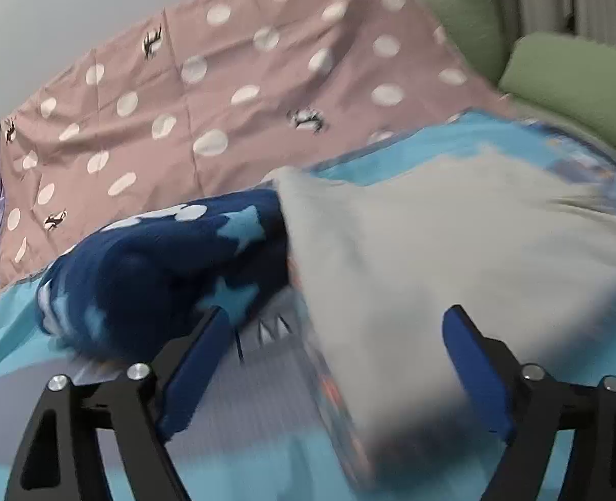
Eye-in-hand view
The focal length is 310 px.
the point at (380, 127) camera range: 564 mm
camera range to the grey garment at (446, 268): 167 mm
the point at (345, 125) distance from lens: 580 mm
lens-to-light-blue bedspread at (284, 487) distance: 124 mm
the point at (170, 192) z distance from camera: 493 mm
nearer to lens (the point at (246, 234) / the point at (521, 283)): the point at (521, 283)
